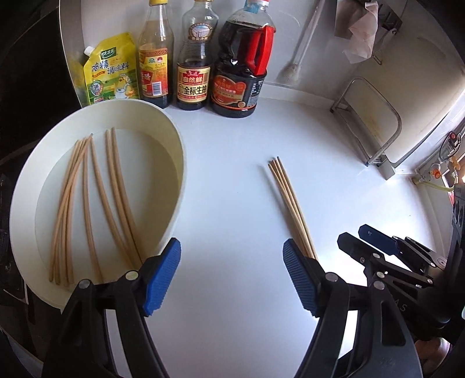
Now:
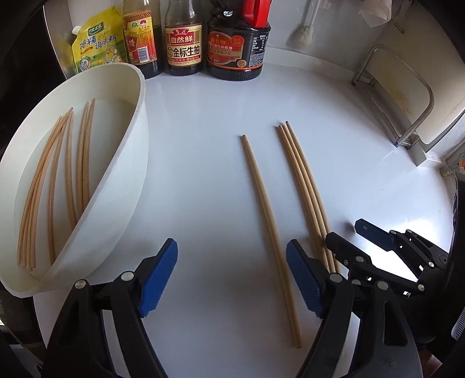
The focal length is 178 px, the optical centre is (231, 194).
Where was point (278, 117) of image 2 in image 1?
[270, 151]
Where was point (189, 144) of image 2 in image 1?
[206, 176]
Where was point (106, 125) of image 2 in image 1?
[134, 157]
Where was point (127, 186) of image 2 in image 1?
[179, 214]
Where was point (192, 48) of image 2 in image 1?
[200, 88]
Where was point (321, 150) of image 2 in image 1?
[303, 178]
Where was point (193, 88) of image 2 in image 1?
[201, 125]
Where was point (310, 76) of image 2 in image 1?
[295, 108]
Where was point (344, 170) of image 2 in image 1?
[320, 192]
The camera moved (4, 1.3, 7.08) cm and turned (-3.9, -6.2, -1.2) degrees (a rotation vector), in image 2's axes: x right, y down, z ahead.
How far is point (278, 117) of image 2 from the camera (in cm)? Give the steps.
Match in image 1: (270, 151)
Lens distortion: too large to triangulate
Depth by eye ≈ 22.8 cm
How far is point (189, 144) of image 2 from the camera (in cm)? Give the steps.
Match in image 1: (206, 176)
Lens distortion: small
Without the rotation = (206, 176) rotated by (3.9, 6.2, 1.2) degrees = (226, 164)
Parallax in x = 226 - 189 = 37 px
Pixels from centre = 226 - 231 = -5 px
Depth = (focal length × move right - pixels from centre × move ahead) / parallax = (178 × 4 - (-5) × 7.08) / 37 = (712 - (-35.4)) / 37 = 747.4 / 37 = 20.2 cm
